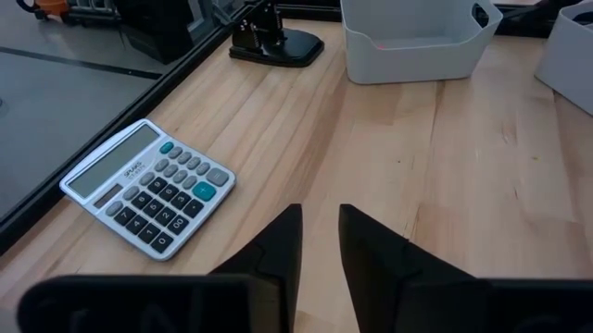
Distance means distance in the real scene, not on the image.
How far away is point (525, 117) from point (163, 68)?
2375 mm

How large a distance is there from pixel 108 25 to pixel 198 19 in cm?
90.0

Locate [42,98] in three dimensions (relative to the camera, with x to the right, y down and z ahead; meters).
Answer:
(-1.844, -0.509, 2.134)

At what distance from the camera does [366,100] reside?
0.416 m

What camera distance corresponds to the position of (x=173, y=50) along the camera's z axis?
7.399 feet

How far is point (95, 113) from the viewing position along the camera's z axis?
1961 mm

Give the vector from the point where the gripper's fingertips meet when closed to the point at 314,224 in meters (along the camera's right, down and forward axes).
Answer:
(0.006, 0.036, 0.189)

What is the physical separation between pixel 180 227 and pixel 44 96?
2.604 m

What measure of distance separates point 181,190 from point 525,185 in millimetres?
359

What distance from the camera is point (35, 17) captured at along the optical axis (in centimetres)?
311.0

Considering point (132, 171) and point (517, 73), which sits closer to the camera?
point (132, 171)

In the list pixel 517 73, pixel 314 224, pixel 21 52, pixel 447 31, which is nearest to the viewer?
pixel 314 224

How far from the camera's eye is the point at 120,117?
1.362 feet

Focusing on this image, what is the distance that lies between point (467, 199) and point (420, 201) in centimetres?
4.7

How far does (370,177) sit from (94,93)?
2.411 meters

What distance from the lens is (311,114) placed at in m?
0.406

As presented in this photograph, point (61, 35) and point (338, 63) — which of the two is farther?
point (61, 35)

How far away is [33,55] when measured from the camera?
2590mm

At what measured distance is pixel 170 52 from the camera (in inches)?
88.63

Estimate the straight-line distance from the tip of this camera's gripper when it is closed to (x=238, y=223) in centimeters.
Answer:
21.3

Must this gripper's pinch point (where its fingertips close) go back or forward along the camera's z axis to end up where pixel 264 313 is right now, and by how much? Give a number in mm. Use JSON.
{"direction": "back", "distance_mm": 69}

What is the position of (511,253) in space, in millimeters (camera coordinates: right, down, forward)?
(188, 75, 262)

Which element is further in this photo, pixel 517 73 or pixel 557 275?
pixel 517 73

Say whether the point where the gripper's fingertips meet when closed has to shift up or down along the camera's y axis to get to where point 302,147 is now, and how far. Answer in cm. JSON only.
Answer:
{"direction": "up", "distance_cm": 4.6}

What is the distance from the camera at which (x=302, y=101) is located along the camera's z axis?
0.428 metres

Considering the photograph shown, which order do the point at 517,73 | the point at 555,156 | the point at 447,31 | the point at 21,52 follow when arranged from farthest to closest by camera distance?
the point at 21,52 > the point at 447,31 > the point at 517,73 > the point at 555,156

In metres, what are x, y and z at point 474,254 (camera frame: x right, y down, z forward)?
(0.156, 0.076, 0.264)
